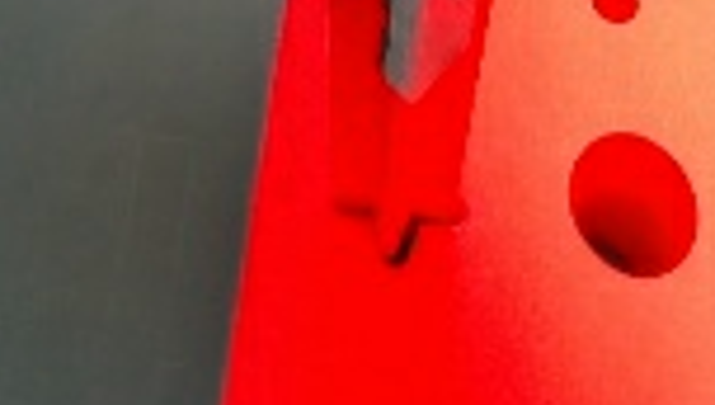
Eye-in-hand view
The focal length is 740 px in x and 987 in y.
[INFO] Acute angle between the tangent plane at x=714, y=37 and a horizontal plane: 0 degrees
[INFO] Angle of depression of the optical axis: 61 degrees
